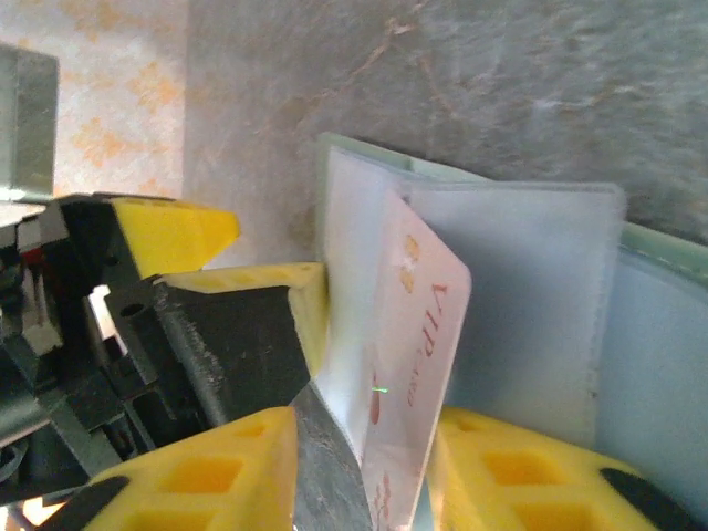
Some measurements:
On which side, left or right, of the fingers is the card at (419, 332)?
right

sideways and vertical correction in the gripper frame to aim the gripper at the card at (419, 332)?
right: 12 mm, up: 21 mm

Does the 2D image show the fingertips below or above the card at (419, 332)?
below

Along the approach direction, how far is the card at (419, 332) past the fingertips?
5 mm

